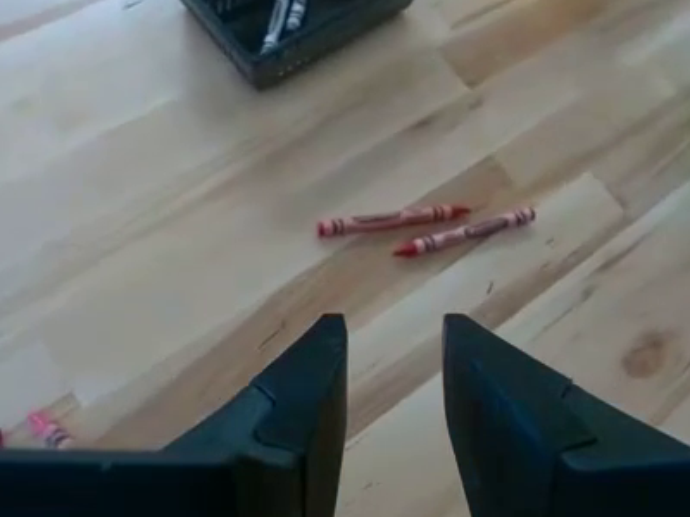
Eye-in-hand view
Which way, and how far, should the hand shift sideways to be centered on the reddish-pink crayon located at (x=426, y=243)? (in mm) Right 35 millimeters.
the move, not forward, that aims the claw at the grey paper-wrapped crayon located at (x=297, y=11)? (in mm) Left 44 millimeters, then up 75 millimeters.
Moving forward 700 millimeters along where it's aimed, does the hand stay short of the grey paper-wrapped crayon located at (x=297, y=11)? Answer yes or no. No.
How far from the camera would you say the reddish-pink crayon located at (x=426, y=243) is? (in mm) 326 millimeters.
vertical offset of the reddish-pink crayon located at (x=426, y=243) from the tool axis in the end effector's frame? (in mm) Down 54 millimeters.
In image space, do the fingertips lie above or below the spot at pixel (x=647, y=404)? Above.
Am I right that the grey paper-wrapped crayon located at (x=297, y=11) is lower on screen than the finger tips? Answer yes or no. No.
